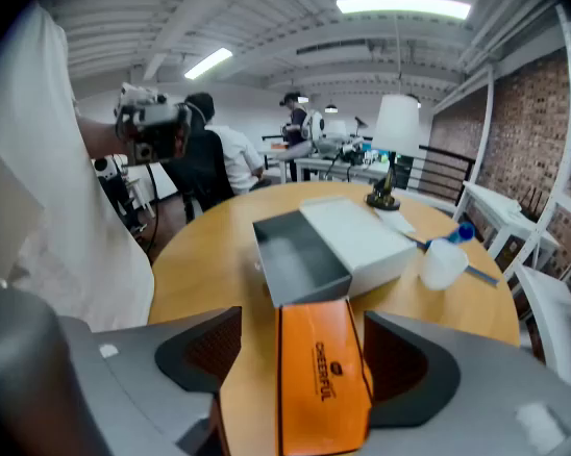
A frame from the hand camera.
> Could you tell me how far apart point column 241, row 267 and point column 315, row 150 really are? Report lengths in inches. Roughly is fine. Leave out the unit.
55
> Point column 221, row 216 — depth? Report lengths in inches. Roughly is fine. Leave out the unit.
22
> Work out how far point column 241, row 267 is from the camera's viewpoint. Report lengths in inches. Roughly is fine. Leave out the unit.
13
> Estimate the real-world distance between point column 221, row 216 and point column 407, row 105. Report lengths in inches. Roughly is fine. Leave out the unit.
27
